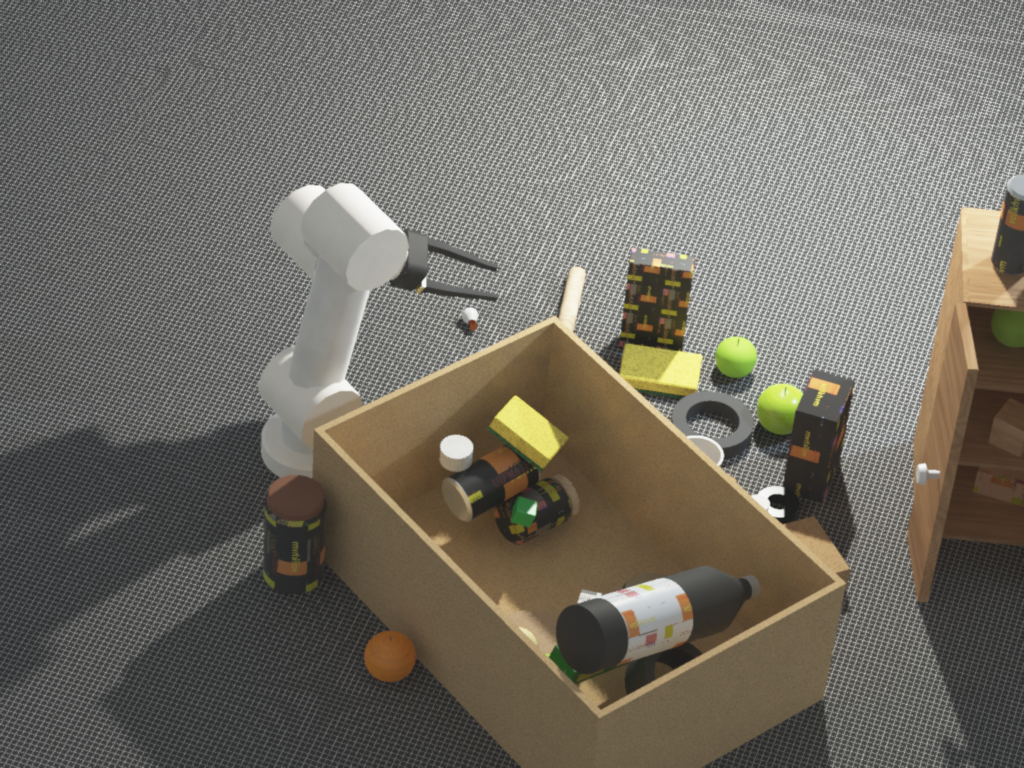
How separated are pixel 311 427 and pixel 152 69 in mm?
949

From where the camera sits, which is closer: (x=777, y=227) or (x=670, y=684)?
(x=670, y=684)

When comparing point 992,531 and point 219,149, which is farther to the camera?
point 219,149

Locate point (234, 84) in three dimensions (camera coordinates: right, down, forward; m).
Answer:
(-0.432, -0.467, 5.307)

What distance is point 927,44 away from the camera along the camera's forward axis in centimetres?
550.0

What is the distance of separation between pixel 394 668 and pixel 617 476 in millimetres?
461

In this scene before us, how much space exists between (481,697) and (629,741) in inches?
9.61

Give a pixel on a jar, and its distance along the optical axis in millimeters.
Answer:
(549, 509), 4599 millimeters

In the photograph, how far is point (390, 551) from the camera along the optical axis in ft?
14.449

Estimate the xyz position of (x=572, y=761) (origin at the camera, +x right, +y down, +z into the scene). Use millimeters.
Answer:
(75, 467, 4219)

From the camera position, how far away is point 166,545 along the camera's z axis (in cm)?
458.1

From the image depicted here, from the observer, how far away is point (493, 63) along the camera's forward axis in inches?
212.17

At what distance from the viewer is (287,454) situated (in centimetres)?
467.2

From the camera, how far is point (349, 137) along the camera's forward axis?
5.232 meters

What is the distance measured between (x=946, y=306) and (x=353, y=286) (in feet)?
2.624

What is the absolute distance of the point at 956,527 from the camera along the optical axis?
15.405 ft

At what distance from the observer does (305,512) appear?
174.35 inches

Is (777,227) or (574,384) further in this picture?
(777,227)
